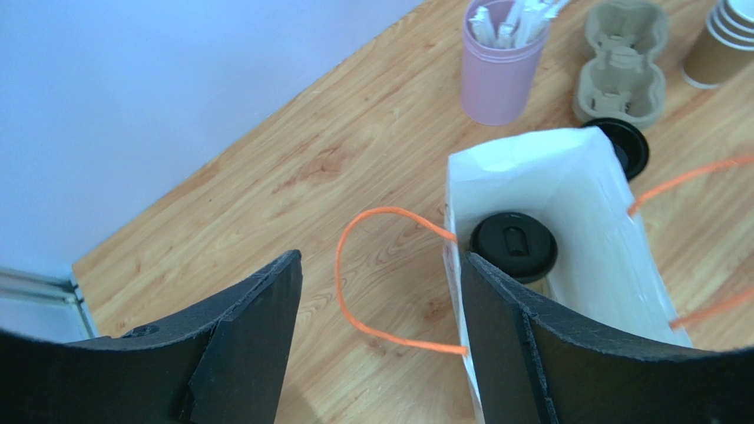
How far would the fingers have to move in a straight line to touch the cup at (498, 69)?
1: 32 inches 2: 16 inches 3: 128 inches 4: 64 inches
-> 2
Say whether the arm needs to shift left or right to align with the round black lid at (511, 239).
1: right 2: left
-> 1
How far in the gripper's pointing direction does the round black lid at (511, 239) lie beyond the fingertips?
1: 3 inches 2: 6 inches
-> 2
